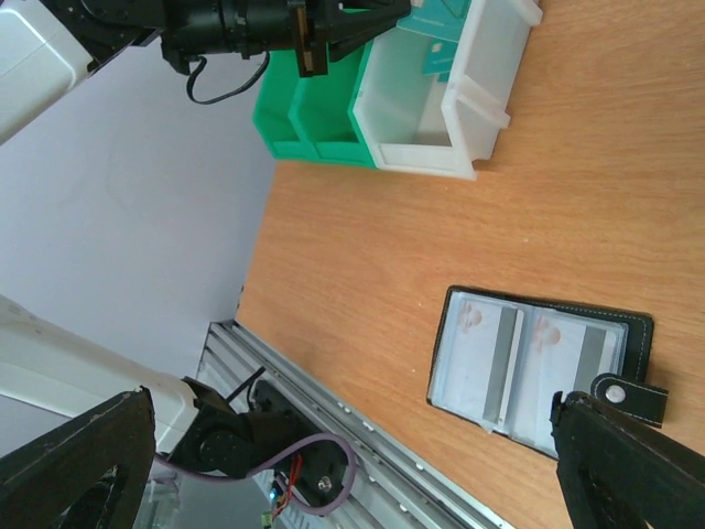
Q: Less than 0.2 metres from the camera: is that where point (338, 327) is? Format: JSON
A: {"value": false}
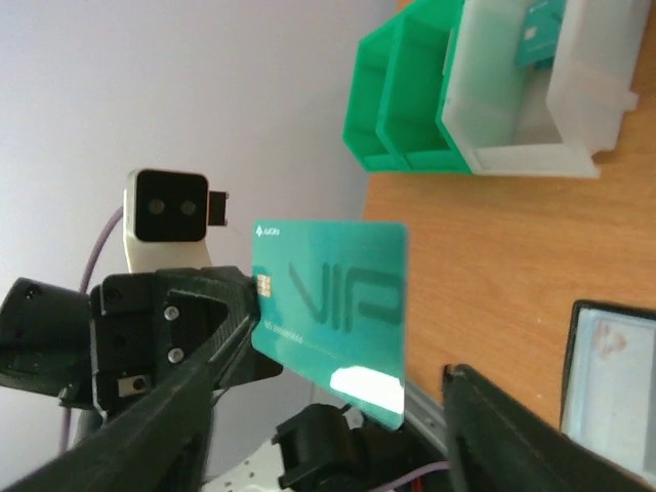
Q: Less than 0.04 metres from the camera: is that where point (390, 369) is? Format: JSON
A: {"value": false}
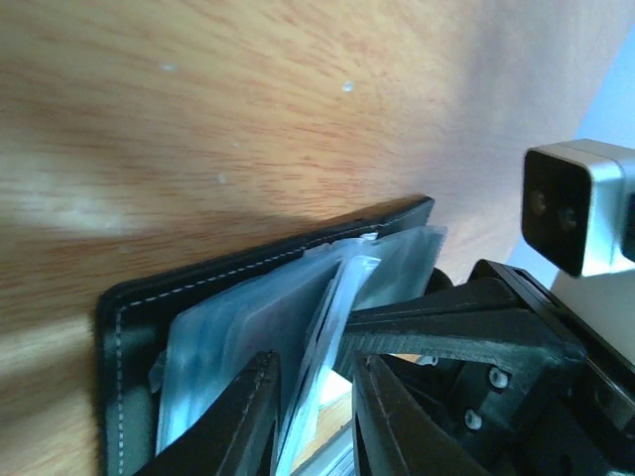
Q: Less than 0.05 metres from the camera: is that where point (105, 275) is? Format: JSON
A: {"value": false}
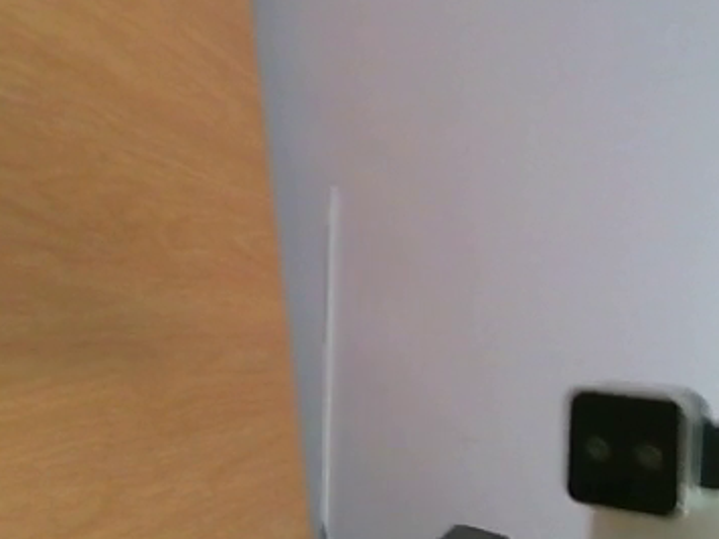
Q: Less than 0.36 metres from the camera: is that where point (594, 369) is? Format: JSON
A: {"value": false}
